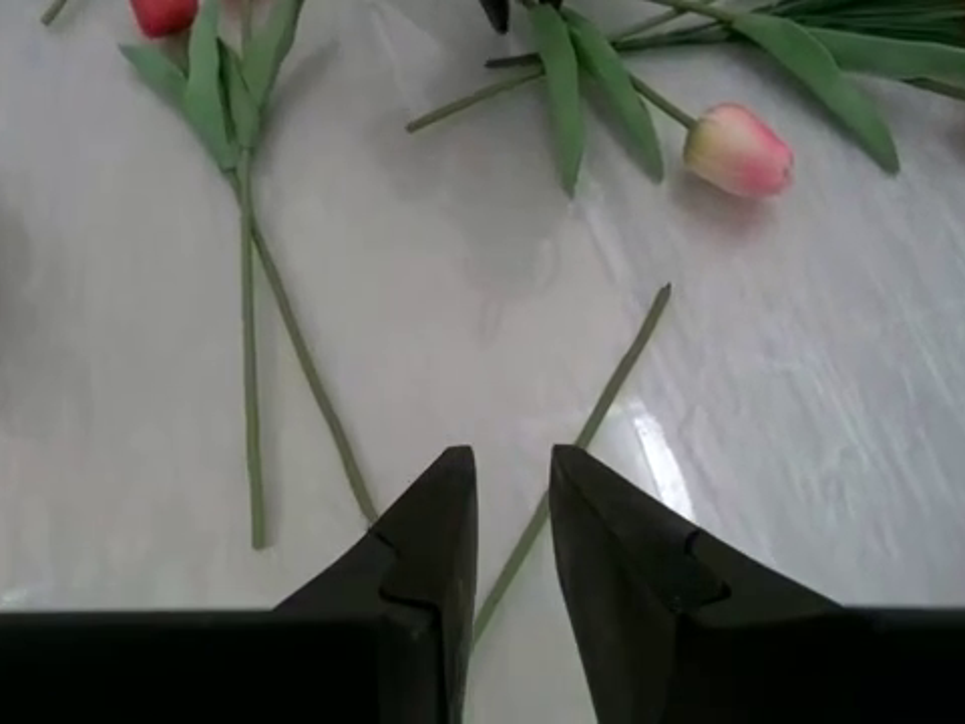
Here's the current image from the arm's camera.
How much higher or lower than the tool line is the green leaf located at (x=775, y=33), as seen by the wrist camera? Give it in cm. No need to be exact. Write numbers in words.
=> up ten centimetres
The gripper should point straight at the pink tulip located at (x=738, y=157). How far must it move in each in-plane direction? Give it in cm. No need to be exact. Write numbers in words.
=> right eleven centimetres / up four centimetres
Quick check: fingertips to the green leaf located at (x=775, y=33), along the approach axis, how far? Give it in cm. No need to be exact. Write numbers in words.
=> twenty-four centimetres
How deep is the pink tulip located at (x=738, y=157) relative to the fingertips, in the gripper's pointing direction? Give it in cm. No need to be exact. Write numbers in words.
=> eighteen centimetres
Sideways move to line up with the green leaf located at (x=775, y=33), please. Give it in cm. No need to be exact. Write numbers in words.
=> right fourteen centimetres
